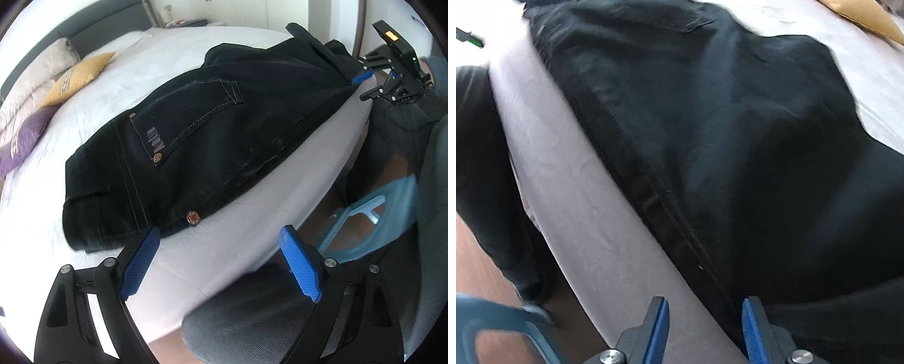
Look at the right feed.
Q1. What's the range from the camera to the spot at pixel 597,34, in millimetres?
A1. 218 mm

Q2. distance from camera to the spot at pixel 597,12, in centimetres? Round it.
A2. 24 cm

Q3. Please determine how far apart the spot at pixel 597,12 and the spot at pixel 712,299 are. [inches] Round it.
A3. 11 in

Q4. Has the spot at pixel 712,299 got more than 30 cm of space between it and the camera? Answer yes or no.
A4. no

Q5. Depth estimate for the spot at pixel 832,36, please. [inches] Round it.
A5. 20 in

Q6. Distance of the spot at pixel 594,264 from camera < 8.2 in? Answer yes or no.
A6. yes

